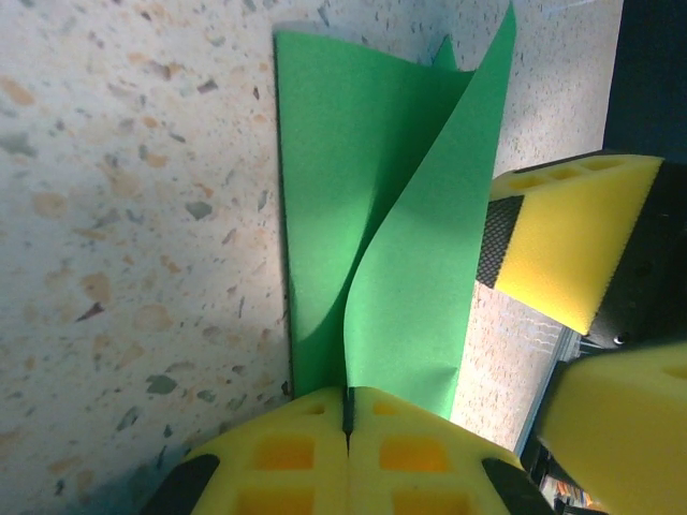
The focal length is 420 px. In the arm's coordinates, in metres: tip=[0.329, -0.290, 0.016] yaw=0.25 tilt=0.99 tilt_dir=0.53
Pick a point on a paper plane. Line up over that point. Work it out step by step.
Paper plane: at (354, 172)
Spot straight below the gripper: (322, 399)
Offset right in the image ≈ 0.004 m
Offset up in the image ≈ 0.053 m
Image right, in the arm's axes = (cos(yaw), sin(yaw)) = (cos(0.25), sin(0.25)) = (0.969, 0.247)
Image up, in the arm's axes = (-sin(yaw), cos(yaw)) = (-0.247, 0.969)
Move = offset right × image right + offset up × image up = 0.004 × (0.969, 0.247) + 0.053 × (-0.247, 0.969) = (-0.009, 0.052) m
Goal = tip + move = (0.329, -0.290) + (-0.009, 0.052) = (0.320, -0.238) m
Length of the move = √((-0.009)² + 0.052²) = 0.053 m
Lined up to begin with (within 0.02 m)? 0.053 ≥ 0.02, so no
